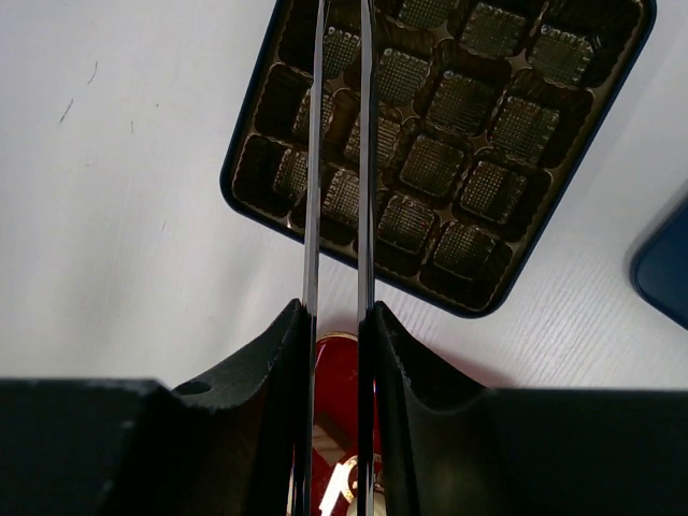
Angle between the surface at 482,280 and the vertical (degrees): 13°
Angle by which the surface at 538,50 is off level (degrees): 12°
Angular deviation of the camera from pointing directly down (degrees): 18°
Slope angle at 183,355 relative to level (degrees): 0°
